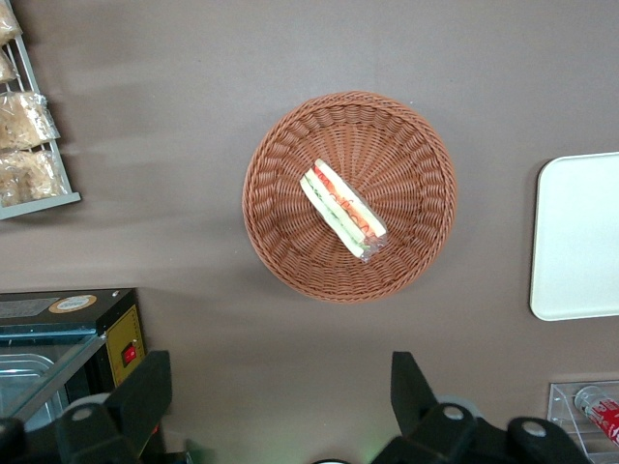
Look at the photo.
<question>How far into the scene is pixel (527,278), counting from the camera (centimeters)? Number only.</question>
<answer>60.1</answer>
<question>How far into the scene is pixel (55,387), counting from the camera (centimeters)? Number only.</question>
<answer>40.1</answer>
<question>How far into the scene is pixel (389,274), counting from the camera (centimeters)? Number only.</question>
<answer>56.1</answer>
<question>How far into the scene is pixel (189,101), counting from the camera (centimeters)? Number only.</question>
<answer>53.3</answer>
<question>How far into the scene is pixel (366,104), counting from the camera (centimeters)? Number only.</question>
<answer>48.0</answer>
